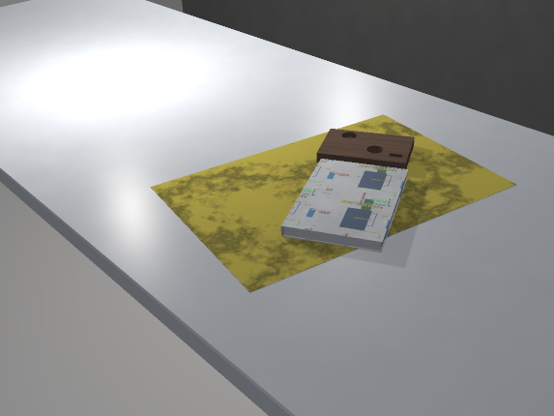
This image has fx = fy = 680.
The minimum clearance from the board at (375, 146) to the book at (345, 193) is 0.014 meters.
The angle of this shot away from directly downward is 58 deg.
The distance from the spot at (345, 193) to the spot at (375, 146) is 0.142 meters.
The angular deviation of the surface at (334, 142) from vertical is 90 deg.
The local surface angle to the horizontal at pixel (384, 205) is 0 deg.
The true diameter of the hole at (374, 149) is 0.023 meters.
